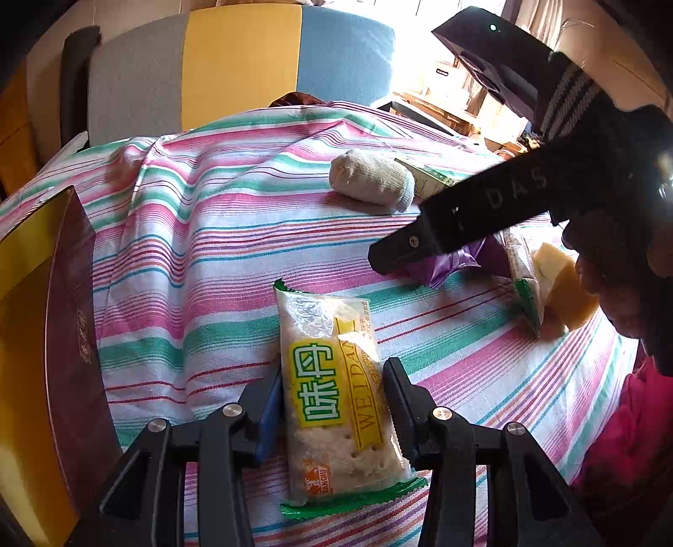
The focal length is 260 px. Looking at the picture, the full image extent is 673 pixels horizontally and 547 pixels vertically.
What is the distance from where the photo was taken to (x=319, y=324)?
4.34 inches

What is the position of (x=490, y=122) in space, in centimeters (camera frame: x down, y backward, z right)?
(-94.8, -118.3, 93.2)

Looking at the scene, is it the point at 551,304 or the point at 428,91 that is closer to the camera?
the point at 551,304

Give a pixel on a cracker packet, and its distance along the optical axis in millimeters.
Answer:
[324, 337], 106 millimeters

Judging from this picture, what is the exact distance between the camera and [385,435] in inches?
3.37

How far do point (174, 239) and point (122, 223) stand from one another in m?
0.07

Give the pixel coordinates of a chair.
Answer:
(236, 63)

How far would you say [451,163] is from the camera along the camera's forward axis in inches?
15.33

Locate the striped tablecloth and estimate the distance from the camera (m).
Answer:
(210,253), 0.153 m

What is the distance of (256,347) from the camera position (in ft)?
0.40

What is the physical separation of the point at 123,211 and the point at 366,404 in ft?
0.81

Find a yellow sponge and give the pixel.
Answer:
(560, 291)

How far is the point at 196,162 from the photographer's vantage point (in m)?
0.26

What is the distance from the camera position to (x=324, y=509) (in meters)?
0.07

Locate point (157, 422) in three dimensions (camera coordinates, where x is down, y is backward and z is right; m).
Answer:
(0.047, -0.059, -0.059)

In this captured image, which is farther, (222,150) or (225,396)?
(222,150)

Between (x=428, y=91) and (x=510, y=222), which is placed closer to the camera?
(x=510, y=222)

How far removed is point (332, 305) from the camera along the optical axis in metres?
0.12

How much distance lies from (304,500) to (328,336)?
7.0 cm

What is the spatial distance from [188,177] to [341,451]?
0.29 meters

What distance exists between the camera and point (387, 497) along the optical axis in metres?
0.07
